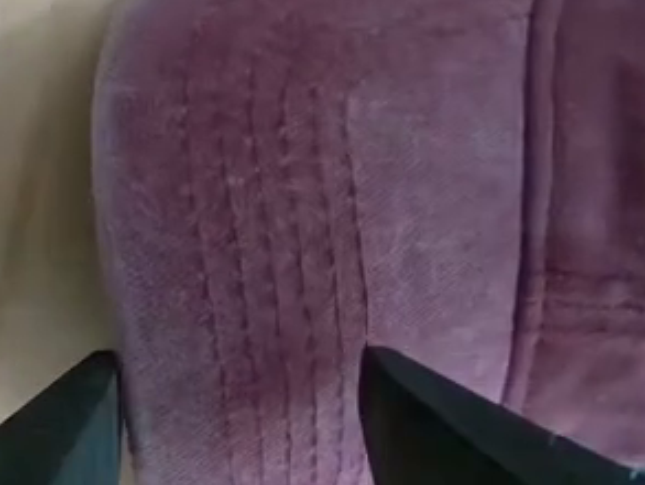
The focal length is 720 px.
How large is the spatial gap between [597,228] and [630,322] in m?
0.02

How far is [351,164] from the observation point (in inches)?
5.06

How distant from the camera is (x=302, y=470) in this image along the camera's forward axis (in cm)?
13.1

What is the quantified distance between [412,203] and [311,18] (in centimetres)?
3.9

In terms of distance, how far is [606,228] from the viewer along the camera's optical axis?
0.17 metres

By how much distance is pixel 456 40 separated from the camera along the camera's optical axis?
0.14 m

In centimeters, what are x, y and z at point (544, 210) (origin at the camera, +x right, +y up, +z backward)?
(4.5, 0.6, -15.9)

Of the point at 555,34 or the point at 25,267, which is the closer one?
the point at 25,267

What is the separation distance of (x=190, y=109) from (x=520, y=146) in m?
0.07

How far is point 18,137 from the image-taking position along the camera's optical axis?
0.344 ft

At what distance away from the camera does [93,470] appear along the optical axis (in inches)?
3.03

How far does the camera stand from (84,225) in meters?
0.12

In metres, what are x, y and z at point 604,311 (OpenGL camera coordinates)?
(0.060, -0.015, -0.168)

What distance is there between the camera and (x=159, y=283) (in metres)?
0.11

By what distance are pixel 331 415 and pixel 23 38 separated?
0.271ft

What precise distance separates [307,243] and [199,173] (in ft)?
0.07

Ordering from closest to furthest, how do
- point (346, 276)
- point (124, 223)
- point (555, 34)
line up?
point (124, 223) → point (346, 276) → point (555, 34)

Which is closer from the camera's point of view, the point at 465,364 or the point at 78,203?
the point at 78,203

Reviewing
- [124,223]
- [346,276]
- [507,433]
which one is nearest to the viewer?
[507,433]

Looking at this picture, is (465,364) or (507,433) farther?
(465,364)

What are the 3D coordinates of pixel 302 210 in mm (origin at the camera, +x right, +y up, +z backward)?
(-4, 5, -123)

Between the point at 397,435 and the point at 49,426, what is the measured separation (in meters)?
0.04

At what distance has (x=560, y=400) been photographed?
0.556 feet
